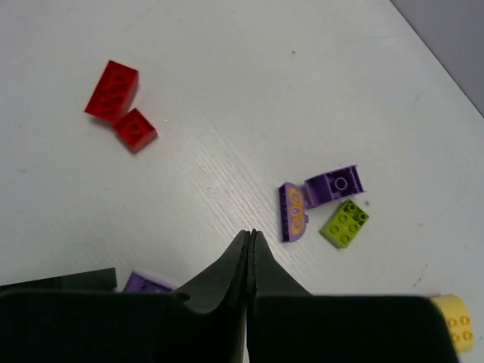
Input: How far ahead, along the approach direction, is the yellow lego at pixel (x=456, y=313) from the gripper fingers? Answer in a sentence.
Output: Along the gripper's pointing direction, the yellow lego at pixel (x=456, y=313) lies ahead of the fingertips by 0.047 m.
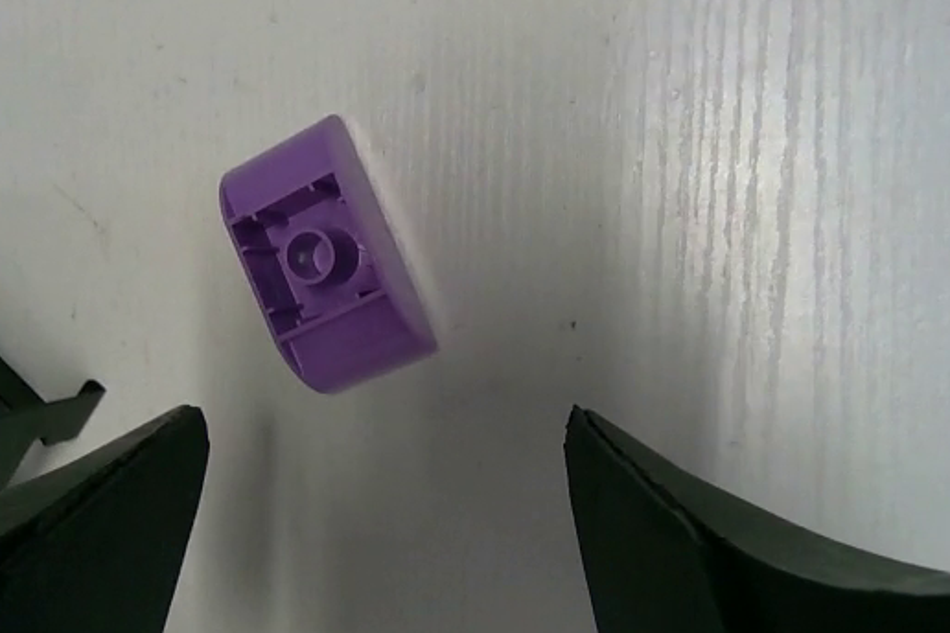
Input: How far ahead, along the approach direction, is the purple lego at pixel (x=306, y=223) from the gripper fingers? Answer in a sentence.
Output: Along the gripper's pointing direction, the purple lego at pixel (x=306, y=223) lies ahead of the fingertips by 0.049 m.
